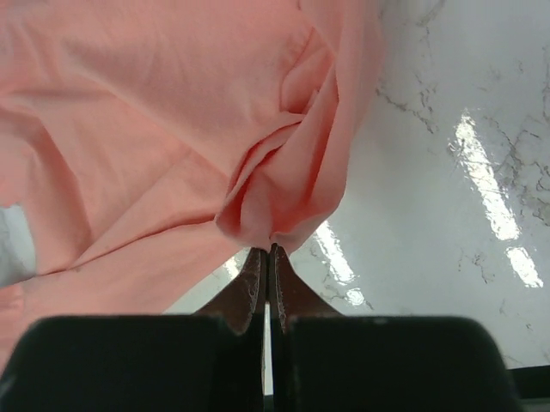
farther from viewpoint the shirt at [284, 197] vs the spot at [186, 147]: the spot at [186, 147]
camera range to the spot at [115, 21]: 233 millimeters
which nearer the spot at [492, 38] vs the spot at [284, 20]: the spot at [492, 38]
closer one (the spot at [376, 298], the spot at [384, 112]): the spot at [384, 112]
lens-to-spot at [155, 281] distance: 285 millimeters
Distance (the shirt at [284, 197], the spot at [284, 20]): 105 millimeters
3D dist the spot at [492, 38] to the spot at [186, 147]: 191 millimeters
